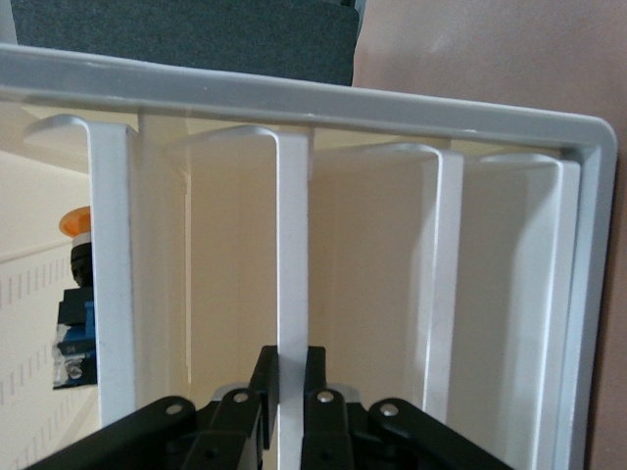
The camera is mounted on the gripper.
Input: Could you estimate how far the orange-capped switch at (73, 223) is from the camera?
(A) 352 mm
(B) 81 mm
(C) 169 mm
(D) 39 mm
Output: (C)
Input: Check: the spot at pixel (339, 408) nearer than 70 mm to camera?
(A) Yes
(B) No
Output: (B)
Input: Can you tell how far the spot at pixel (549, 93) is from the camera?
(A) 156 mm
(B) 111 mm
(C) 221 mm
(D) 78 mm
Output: (C)
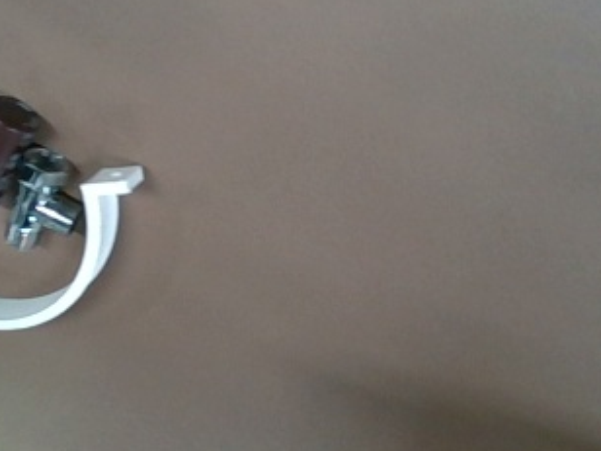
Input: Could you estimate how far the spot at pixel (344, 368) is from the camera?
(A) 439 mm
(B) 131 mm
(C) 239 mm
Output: (A)
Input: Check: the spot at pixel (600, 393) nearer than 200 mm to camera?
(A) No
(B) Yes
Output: (A)
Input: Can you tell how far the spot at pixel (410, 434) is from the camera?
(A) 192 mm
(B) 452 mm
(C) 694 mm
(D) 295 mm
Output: (B)
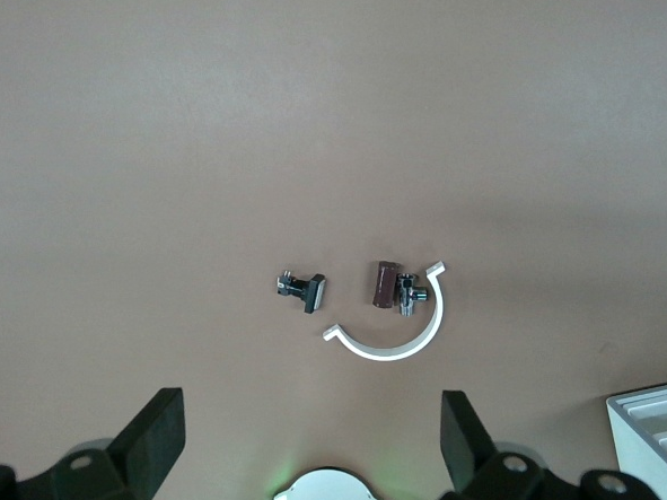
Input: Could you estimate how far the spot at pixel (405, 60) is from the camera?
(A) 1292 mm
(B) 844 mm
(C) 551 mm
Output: (C)
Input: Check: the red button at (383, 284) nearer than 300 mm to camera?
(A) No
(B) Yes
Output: (A)
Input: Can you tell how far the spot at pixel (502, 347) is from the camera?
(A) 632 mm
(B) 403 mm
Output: (A)
